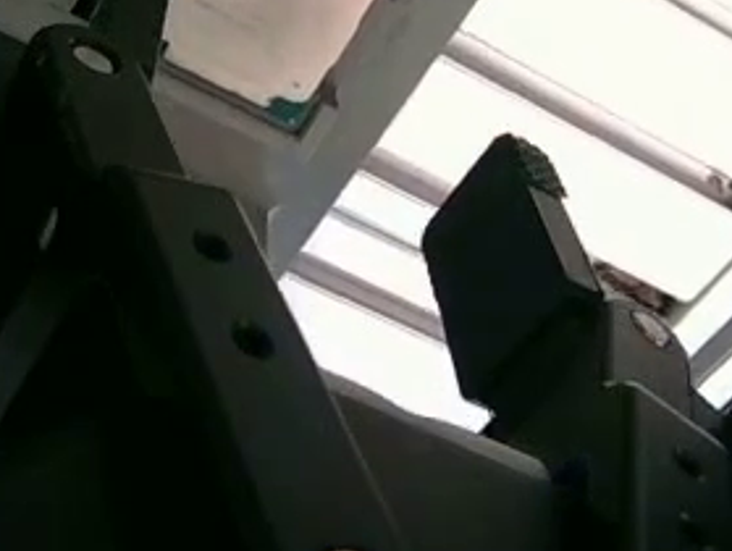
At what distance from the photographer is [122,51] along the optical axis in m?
0.114

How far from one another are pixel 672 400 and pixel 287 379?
0.054 meters

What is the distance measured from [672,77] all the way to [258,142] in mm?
107

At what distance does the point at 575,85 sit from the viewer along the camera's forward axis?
0.270 m

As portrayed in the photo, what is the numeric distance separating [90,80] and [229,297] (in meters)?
0.036

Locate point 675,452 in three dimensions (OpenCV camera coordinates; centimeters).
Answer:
(2.8, 1.6, 10.2)

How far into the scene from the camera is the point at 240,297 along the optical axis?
8.4 cm

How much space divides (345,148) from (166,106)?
4.7 cm

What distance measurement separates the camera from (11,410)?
0.320 feet

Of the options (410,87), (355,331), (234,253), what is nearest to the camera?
(234,253)

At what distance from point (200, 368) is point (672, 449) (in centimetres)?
4.8

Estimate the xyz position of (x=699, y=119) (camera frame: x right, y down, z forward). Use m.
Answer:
(0.087, -0.041, 0.279)

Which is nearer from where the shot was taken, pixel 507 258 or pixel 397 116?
pixel 507 258

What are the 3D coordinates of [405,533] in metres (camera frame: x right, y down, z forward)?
(0.003, 0.019, 0.083)

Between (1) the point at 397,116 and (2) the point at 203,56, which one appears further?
(1) the point at 397,116

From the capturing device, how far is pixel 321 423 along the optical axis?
0.078 m

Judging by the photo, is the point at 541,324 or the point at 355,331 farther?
the point at 355,331

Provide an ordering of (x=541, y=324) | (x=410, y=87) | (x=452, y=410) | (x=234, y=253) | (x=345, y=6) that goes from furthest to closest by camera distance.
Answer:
(x=452, y=410) > (x=410, y=87) > (x=345, y=6) > (x=541, y=324) > (x=234, y=253)

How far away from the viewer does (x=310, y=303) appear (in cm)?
30.6

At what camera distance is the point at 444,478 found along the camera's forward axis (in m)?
0.090

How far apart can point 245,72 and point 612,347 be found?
0.463 feet

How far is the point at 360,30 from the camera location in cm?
24.5

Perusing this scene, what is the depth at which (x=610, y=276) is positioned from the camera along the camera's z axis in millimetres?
313
